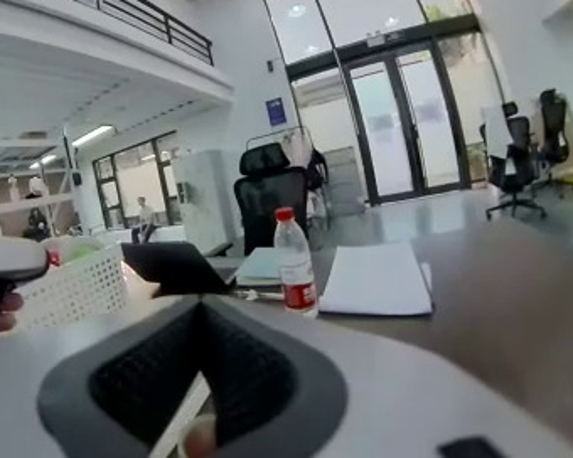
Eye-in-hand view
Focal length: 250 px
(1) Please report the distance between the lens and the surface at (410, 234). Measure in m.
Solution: ~2.990 metres
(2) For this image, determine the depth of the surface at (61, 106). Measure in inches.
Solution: ~90.5 inches
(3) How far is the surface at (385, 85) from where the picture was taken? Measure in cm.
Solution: ~371.8 centimetres
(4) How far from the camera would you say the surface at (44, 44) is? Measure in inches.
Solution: ~37.3 inches
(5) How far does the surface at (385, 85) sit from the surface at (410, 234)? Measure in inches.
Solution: ~94.5 inches
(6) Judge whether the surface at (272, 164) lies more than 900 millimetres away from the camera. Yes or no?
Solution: yes
